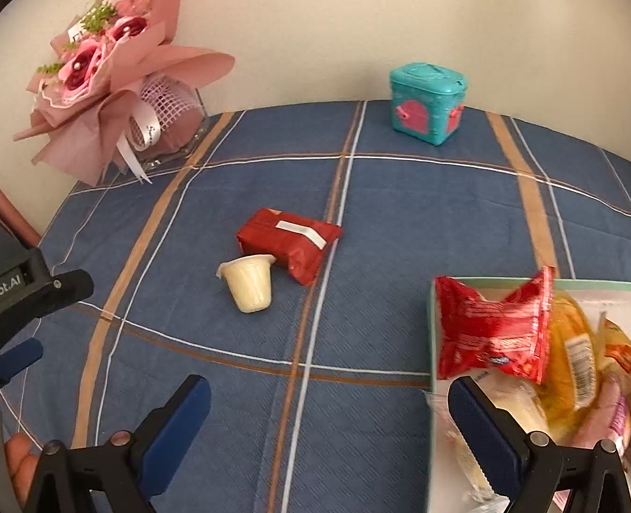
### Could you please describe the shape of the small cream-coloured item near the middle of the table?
It is shaped like a small tapered cup with a wider rim at one end.

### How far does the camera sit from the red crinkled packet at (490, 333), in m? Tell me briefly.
About 0.131 m.

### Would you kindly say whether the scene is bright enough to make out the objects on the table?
Yes, the lighting is soft but bright enough to see the objects clearly.

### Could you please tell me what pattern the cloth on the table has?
Plaid lines in white and brown

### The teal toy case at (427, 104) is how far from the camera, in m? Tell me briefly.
Depth: 0.271 m.

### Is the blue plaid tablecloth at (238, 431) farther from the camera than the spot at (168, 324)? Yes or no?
no

